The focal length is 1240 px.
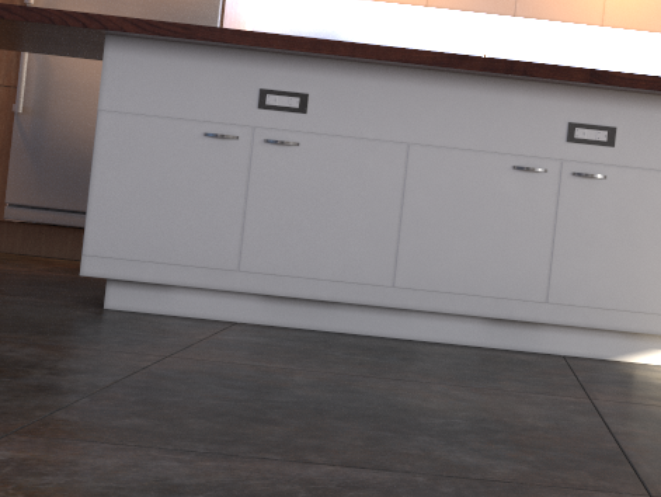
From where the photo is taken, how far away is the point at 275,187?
166 inches

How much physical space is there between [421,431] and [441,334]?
1.69 meters

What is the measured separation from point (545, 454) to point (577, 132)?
6.22 feet

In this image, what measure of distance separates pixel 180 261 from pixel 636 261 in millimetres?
1521

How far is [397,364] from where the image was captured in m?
3.57

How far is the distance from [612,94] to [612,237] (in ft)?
1.58

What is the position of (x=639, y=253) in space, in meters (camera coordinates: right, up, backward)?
(1.03, -0.02, -4.08)

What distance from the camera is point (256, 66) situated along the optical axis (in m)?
4.20

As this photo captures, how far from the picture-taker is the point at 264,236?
4221 mm

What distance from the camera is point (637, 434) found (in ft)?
8.93

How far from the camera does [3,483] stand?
1.88m

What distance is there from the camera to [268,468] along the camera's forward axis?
2.11 meters

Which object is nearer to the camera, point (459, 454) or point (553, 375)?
point (459, 454)

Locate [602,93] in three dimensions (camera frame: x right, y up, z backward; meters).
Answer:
(0.91, 0.52, -4.08)

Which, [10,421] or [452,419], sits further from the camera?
[452,419]

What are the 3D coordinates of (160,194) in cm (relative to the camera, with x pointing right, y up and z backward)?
(-55, 18, -425)

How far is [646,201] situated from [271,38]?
1.35m

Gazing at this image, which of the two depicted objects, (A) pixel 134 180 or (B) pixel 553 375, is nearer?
(B) pixel 553 375

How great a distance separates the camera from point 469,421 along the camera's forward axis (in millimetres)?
2709

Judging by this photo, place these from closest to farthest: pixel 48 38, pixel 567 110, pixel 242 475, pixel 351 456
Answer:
pixel 242 475, pixel 351 456, pixel 567 110, pixel 48 38

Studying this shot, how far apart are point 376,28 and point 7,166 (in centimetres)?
210

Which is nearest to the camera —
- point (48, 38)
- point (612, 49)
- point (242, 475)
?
point (242, 475)

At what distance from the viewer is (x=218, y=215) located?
4.23 metres
